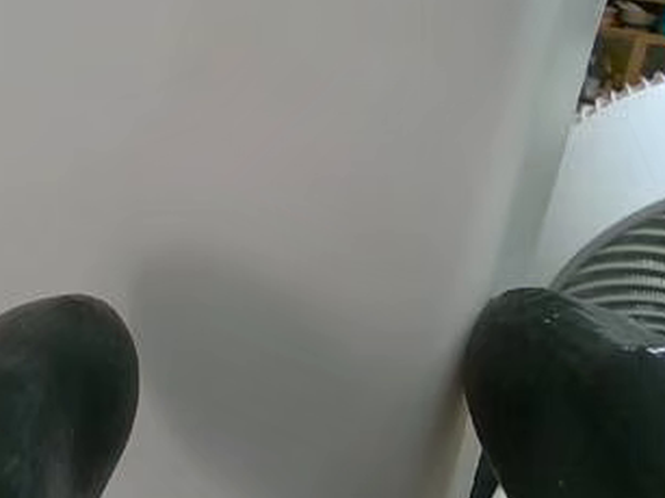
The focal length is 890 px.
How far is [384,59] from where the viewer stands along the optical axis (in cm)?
10.2

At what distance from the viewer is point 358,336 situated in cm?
10.6

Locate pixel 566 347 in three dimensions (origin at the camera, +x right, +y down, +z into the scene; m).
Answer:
(0.021, 0.009, 0.083)

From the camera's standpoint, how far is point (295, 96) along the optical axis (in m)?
0.11

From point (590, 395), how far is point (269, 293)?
0.148 feet

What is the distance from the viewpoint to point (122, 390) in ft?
0.30

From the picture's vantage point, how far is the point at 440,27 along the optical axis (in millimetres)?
100

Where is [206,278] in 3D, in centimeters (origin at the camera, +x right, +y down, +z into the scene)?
(-1.6, 0.4, 11.2)

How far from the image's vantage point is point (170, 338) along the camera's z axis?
4.54 inches

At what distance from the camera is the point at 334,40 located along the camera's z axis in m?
0.10

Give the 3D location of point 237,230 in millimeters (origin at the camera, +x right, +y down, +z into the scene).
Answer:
(-12, -2, 111)

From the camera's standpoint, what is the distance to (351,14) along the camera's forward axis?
0.10 meters

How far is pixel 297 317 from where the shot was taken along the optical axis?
0.11m

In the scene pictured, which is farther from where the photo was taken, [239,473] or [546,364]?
[239,473]

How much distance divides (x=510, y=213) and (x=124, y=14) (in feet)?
0.17

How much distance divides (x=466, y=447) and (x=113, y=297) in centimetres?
5.0

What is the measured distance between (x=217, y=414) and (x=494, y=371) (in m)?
0.04

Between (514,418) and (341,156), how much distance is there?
3.6 cm

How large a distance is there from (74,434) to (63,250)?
1.90 inches
